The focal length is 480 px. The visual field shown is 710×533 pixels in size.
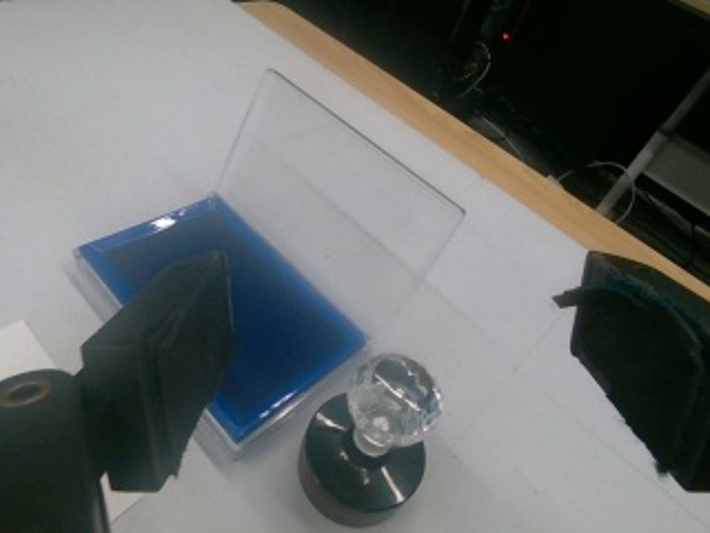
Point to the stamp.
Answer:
(373, 451)

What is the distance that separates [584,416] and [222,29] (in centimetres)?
47.2

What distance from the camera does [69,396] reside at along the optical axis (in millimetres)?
62

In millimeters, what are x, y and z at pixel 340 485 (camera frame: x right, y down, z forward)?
(-6, 87, 191)

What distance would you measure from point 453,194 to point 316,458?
25.5 cm

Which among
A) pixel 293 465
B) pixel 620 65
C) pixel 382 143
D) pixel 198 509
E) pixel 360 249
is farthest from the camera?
pixel 620 65

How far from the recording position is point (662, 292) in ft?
0.257

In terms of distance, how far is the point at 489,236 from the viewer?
36.1 cm

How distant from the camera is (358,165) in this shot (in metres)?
0.248

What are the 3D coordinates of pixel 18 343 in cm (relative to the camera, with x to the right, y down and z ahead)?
(-15.4, 3.5, 22.3)

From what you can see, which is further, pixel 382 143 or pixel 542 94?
pixel 542 94

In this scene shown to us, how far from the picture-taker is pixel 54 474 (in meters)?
0.050

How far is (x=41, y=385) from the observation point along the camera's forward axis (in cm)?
6.4

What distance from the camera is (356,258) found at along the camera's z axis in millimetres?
268

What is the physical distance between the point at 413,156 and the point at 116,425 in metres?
0.374

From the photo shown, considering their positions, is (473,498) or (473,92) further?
(473,92)

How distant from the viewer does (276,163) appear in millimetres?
277

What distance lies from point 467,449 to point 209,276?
0.195 metres
